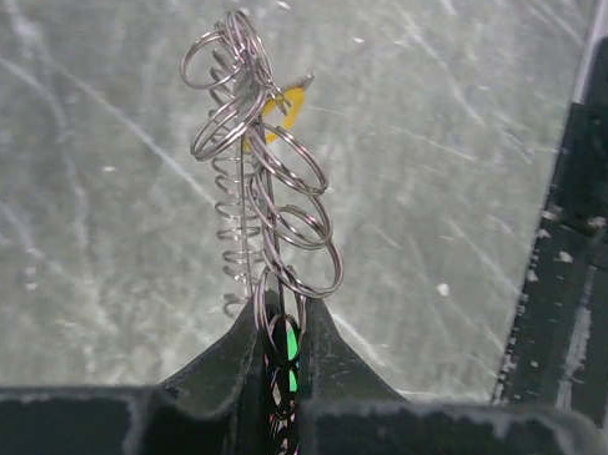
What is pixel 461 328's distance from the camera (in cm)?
40.2

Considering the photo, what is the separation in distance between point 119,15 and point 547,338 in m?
0.434

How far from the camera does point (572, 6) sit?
477 mm

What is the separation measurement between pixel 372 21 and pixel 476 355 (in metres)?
0.294

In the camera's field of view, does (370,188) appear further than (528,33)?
No

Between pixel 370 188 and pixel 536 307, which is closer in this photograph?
pixel 370 188

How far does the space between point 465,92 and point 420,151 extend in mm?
73

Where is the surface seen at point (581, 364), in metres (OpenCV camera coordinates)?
(0.248, 0.123, 0.424)

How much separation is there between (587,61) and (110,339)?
0.491 metres

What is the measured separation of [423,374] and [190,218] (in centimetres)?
22.0

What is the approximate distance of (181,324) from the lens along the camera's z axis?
344mm

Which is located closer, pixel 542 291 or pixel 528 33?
pixel 542 291

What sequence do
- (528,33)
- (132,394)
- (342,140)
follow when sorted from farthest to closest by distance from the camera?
1. (528,33)
2. (342,140)
3. (132,394)

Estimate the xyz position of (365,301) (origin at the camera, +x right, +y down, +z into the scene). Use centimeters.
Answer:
(4.8, 5.8, 38.2)

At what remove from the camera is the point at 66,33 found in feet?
1.145

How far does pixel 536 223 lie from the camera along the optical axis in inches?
17.09

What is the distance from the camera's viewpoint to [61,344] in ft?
1.059

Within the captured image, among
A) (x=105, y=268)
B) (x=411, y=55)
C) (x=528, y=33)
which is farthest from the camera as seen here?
(x=528, y=33)

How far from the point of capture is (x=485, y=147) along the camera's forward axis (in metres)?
0.429

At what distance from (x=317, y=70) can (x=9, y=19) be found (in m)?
0.220

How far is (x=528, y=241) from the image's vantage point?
16.92 inches

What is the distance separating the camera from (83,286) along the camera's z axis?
0.331 m

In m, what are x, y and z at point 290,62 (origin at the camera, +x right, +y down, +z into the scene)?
(-0.011, -0.130, 0.391)
